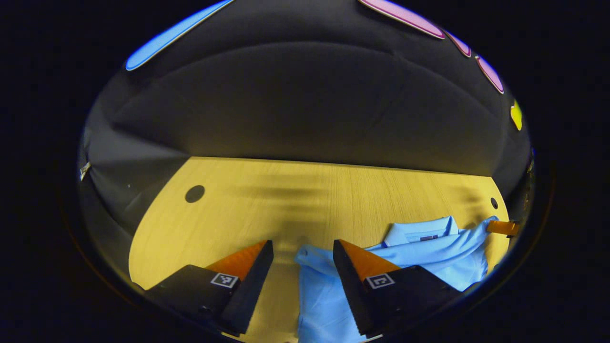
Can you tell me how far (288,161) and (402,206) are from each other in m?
0.26

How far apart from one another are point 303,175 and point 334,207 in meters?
0.10

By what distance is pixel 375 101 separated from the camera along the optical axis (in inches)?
6.27

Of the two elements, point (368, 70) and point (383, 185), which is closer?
point (368, 70)

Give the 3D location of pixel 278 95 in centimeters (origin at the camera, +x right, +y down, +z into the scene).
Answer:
(-3.6, -11.0, 16.2)

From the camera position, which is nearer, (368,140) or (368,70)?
(368,70)

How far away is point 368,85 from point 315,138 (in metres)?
0.12

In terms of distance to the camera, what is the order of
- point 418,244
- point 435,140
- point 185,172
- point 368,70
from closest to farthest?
point 368,70, point 418,244, point 435,140, point 185,172

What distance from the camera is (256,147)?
27.3 centimetres

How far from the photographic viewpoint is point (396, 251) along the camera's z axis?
173 mm

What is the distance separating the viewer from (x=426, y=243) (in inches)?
6.65

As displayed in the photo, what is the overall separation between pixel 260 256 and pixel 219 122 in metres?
0.22

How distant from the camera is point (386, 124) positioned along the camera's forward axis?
0.19m

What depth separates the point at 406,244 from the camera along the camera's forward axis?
0.18 metres

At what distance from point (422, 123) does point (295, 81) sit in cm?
19.2

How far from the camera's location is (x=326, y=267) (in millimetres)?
168

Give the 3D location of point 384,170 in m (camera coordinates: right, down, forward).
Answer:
(0.174, -0.011, 0.322)

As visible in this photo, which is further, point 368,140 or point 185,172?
point 185,172

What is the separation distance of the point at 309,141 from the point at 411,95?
17.5 centimetres

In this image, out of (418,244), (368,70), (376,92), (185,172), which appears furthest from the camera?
(185,172)

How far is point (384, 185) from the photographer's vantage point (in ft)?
0.96

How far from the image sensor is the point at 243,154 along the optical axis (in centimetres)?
29.4

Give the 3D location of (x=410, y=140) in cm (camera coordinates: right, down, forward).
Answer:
(17.0, -6.5, 20.9)
